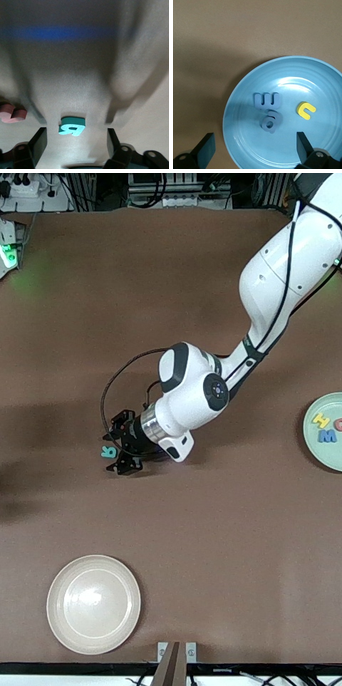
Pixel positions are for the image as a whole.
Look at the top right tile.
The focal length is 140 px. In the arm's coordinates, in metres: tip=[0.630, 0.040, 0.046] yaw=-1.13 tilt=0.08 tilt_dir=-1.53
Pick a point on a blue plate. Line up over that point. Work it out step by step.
Blue plate: pixel (336, 87)
Where the gripper would land: (255, 118)
Offset right in the image ~ 0.120 m
Offset up in the image ~ 0.046 m
Image right, in the arm's axes = (cos(yaw), sin(yaw)) = (cos(-1.13), sin(-1.13)) = (0.427, -0.904)
Image up, in the arm's axes = (-sin(yaw), cos(yaw)) = (0.904, 0.427)
Move = offset right * image right + offset up * image up = 0.120 * (0.427, -0.904) + 0.046 * (0.904, 0.427) = (0.093, -0.089) m
Target = tip + move = (0.630, 0.040) + (0.093, -0.089) = (0.723, -0.049) m
Length of the move = sqrt(0.093**2 + (-0.089)**2) = 0.129 m
Lined up before moving (within 0.02 m)? 0.129 >= 0.02, so no
